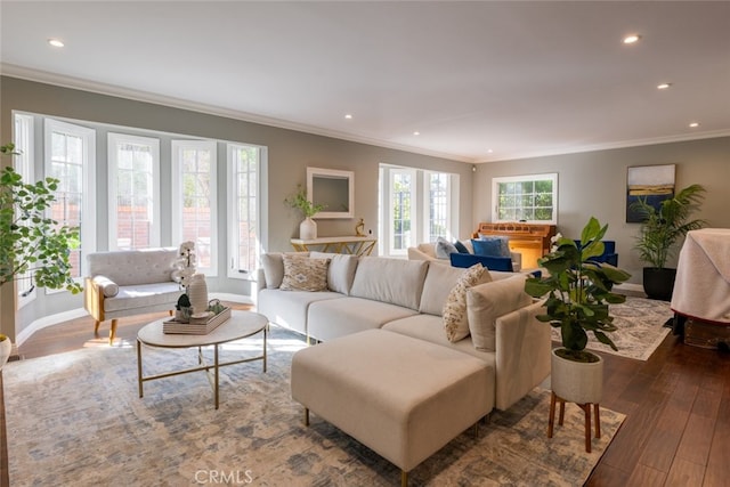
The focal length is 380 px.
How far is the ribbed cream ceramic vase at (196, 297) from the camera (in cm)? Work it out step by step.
Edges: (196, 273), (200, 316)
True size ≈ 31.5 cm
Size in pixels = √((200 - 196)² + (316 - 273)²) = 43 px
Distance from the camera = focal length × true size / size in pixels = 380 × 31.5 / 43 = 278.4 cm
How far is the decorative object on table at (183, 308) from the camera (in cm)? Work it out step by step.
Edges: (184, 293), (182, 323)
True size ≈ 21.1 cm
Size in pixels = √((184 - 182)² + (323 - 293)²) = 30 px
Distance from the camera = focal length × true size / size in pixels = 380 × 21.1 / 30 = 267.3 cm
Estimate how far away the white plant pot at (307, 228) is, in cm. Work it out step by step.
Edges: (308, 216), (308, 240)
True size ≈ 32.5 cm
Size in pixels = 240 - 216 = 24 px
Distance from the camera = focal length × true size / size in pixels = 380 × 32.5 / 24 = 514.6 cm
